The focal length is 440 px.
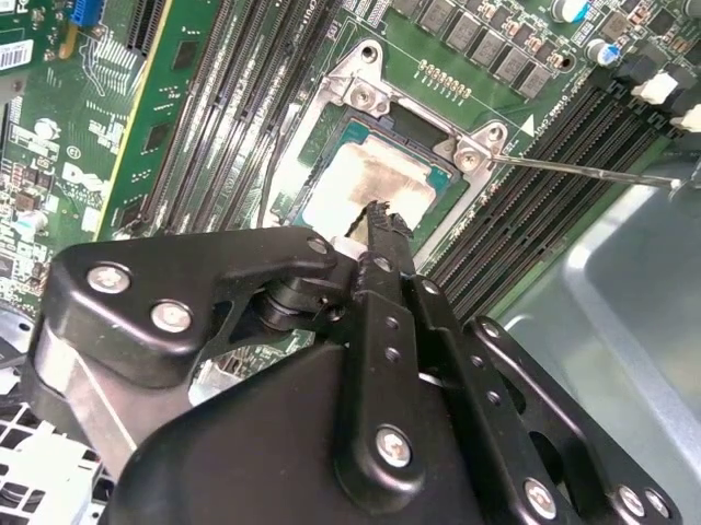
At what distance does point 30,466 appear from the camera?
22.5cm

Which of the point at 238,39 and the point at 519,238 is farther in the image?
the point at 519,238

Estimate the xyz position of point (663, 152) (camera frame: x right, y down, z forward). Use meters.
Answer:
(0.123, -0.042, 0.168)

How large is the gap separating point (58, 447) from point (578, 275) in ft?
0.927

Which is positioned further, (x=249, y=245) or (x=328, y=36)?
(x=328, y=36)

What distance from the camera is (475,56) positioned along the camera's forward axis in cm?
14.3

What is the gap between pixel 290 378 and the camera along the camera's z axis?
73 millimetres

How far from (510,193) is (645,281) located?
0.059m

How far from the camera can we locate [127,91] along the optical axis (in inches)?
6.14

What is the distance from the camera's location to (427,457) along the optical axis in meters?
0.064

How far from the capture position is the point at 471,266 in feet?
0.640

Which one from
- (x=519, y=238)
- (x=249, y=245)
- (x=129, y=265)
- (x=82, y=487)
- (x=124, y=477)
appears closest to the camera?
(x=124, y=477)

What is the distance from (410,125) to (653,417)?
0.126 meters

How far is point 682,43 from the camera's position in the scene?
147mm

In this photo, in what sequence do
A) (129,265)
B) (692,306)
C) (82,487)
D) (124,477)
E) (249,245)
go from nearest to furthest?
(124,477) < (129,265) < (249,245) < (692,306) < (82,487)

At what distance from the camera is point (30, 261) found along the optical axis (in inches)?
7.80

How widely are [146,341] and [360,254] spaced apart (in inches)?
2.99

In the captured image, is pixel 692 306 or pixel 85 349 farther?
pixel 692 306

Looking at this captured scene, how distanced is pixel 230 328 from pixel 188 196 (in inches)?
3.82

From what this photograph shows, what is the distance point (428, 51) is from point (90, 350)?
136 millimetres

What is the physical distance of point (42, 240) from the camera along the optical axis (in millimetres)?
191

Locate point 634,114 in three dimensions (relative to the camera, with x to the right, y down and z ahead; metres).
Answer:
(0.104, -0.053, 0.157)

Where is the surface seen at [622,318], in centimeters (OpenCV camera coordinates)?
(10.2, 2.2, 16.0)
